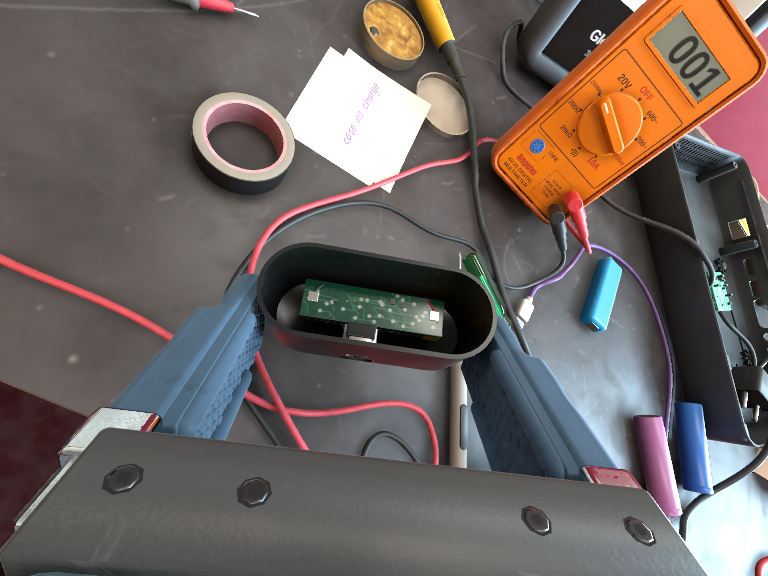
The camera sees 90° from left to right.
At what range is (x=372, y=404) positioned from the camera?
0.647 ft

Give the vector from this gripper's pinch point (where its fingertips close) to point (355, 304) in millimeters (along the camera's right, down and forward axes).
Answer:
(-6, -8, -4)

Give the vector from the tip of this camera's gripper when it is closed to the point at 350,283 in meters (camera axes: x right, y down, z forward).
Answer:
(-0.009, -0.017, 0.006)

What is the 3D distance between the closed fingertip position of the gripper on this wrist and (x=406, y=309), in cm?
1.6

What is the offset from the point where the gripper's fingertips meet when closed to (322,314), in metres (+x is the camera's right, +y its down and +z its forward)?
(-0.018, -0.005, -0.008)

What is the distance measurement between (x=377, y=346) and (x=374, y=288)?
1.66 inches

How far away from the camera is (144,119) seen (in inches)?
7.15

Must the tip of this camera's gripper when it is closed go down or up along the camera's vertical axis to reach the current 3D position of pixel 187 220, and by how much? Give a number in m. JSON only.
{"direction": "up", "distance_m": 0.047}

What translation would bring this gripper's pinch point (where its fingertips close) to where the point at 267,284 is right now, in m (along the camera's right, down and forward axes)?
(-0.035, -0.016, -0.020)

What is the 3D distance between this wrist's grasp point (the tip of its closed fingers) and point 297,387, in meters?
0.060

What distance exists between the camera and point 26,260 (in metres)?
0.150

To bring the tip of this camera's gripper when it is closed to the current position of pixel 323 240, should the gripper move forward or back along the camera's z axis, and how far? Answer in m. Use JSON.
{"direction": "forward", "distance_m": 0.056}

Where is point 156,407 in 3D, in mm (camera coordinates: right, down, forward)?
(-45, 24, 76)

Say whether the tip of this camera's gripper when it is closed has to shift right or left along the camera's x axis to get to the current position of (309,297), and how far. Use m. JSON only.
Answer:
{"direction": "left", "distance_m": 0.023}

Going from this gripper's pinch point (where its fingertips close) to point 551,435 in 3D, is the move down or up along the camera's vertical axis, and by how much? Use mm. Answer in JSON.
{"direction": "down", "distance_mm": 21}

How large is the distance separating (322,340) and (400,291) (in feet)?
0.164

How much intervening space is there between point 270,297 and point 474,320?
0.258 feet

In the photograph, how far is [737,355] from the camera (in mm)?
378

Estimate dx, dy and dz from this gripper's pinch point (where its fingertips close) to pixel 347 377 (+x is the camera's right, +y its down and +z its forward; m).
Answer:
(-0.014, 0.032, 0.045)

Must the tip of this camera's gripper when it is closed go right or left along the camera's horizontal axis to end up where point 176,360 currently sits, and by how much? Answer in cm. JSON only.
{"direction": "left", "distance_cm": 4.4}
